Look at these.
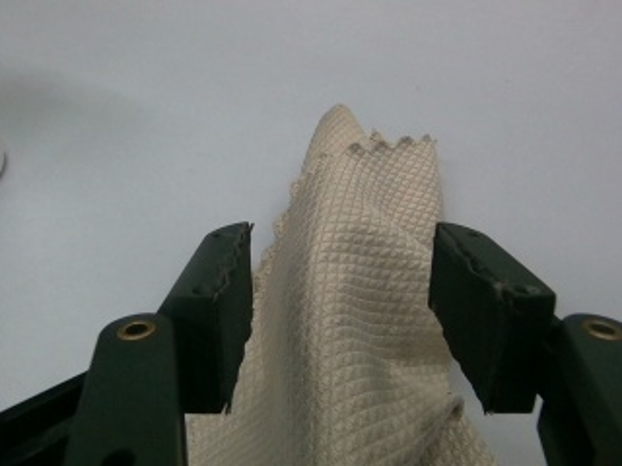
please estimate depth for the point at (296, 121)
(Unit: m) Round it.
0.23 meters
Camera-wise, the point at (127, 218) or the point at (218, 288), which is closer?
the point at (218, 288)
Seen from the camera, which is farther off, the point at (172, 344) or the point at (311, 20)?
the point at (311, 20)
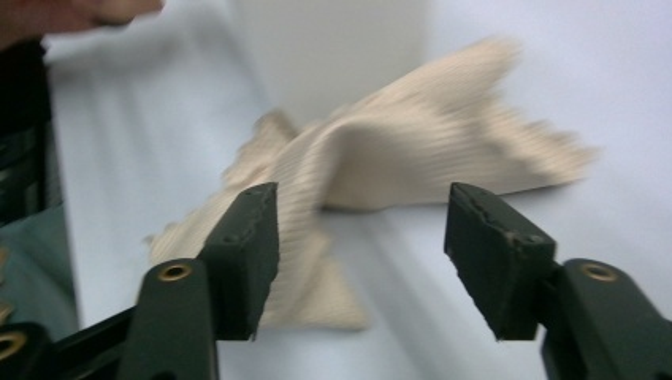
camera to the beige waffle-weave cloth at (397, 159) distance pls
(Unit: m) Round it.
0.14 meters
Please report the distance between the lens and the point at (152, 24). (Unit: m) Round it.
0.30 meters
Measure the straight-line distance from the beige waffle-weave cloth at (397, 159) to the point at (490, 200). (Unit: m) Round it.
0.06 meters
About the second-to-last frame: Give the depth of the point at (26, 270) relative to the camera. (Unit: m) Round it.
0.19 meters
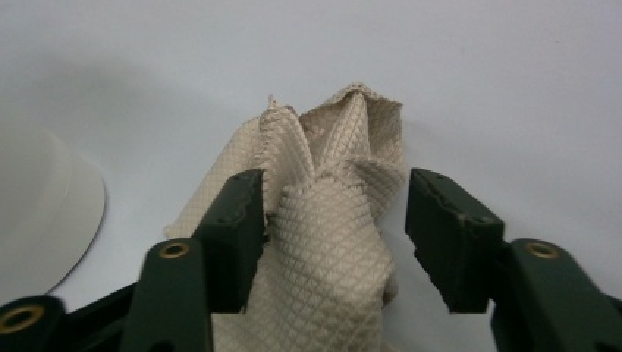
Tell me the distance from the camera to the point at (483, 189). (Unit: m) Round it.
0.13 meters
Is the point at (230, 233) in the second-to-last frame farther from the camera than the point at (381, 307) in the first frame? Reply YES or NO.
NO
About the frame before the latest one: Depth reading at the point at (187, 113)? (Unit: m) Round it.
0.23 meters
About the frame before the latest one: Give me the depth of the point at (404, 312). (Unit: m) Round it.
0.14 meters
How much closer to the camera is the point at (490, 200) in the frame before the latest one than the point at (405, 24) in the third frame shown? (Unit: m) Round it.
0.11 meters
